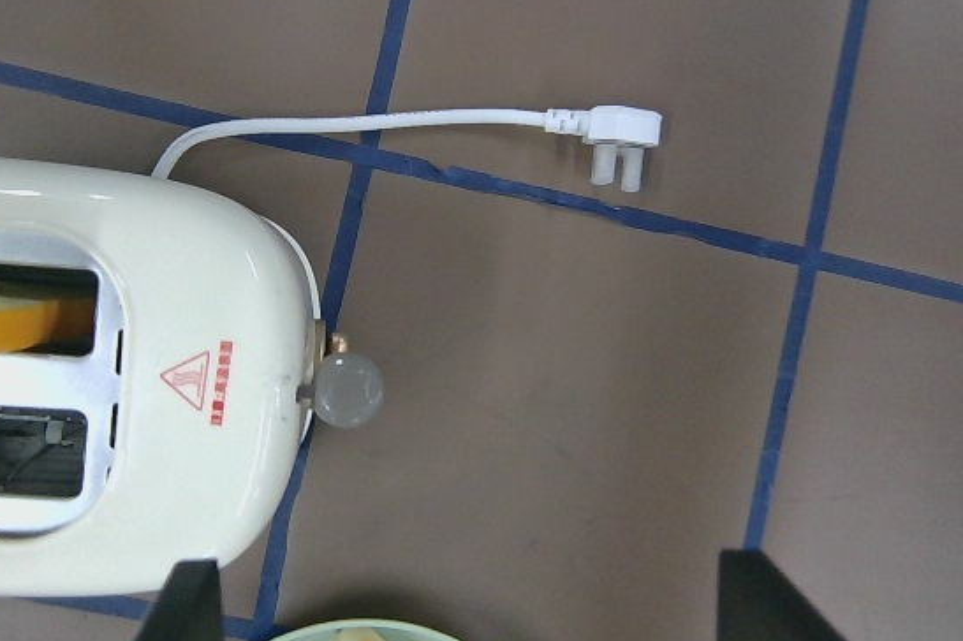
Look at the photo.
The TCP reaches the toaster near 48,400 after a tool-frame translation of 4.6 inches to the left, 0.6 inches up and 3.2 inches forward.
